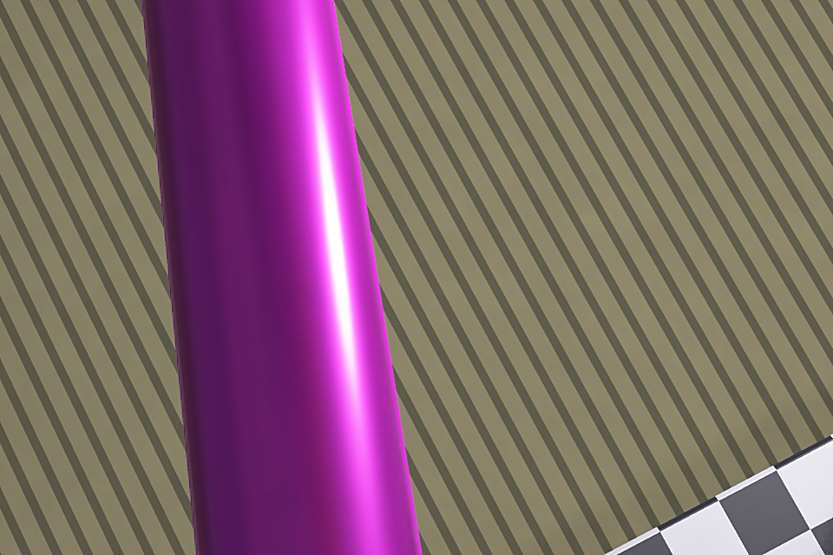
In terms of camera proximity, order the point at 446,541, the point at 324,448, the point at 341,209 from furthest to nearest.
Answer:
the point at 446,541 → the point at 341,209 → the point at 324,448

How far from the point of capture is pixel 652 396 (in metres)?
1.756

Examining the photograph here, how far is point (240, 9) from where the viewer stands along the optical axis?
1.544ft

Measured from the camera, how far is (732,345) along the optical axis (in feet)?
5.802

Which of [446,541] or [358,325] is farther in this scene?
[446,541]

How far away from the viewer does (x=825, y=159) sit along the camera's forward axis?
71.41 inches

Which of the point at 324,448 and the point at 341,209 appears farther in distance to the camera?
the point at 341,209

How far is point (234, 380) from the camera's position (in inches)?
16.70

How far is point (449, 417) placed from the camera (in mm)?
1752

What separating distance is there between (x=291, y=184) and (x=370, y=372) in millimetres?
50

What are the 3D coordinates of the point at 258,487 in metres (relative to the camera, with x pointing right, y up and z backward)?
(-0.034, -0.045, -0.410)

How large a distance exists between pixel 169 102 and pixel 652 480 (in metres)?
1.317

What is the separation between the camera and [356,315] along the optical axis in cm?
43.8

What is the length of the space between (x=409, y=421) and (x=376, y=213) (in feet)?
0.662

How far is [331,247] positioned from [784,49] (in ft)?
4.805

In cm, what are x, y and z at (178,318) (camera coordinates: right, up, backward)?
(-5.6, -1.0, -44.5)

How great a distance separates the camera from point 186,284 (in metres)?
0.445

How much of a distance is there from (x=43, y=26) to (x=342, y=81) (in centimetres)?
142.3

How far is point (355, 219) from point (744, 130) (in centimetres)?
141.1

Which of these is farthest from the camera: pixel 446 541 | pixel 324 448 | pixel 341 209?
pixel 446 541

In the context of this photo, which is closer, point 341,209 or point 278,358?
point 278,358

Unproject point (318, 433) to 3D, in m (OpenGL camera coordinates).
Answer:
(-0.021, -0.034, -0.415)

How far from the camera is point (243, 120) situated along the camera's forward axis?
45.5 centimetres
